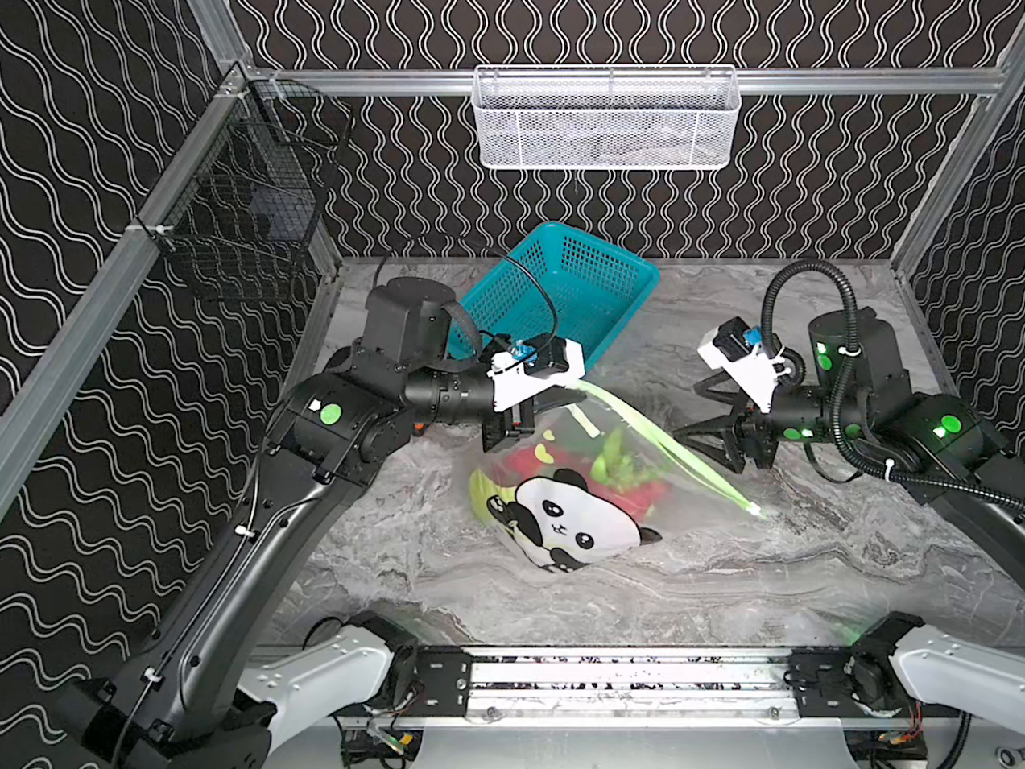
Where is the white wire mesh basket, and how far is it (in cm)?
(607, 117), 104.3 cm
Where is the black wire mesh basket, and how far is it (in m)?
(237, 208), 0.954 m
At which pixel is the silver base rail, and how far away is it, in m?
(454, 688), 0.753 m
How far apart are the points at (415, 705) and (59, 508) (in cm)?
45.1
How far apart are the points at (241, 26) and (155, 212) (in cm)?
35.5
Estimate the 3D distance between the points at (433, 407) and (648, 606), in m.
0.487
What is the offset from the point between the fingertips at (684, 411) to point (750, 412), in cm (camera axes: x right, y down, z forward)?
5.1, -1.2, -8.6
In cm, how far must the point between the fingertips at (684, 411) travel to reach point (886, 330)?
23.9
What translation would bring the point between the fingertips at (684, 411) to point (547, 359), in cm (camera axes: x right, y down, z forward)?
-14.1, -7.0, -19.3
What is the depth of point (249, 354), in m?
0.983
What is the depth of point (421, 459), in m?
0.964
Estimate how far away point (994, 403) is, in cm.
98.6
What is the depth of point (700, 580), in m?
0.845
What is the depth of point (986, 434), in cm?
48.5
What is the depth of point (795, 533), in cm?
88.8
